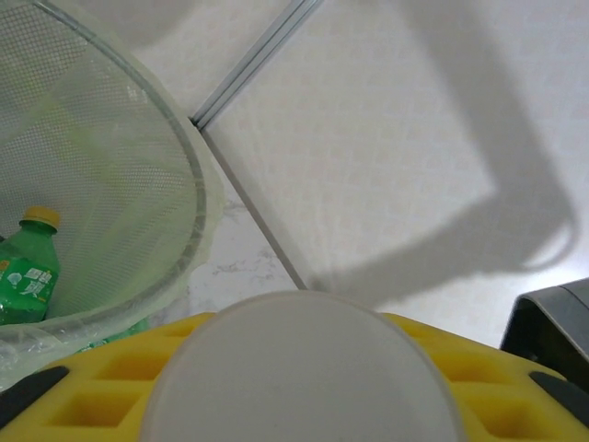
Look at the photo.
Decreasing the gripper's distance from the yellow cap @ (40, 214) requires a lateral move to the left.
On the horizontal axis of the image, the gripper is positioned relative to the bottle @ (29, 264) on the right.
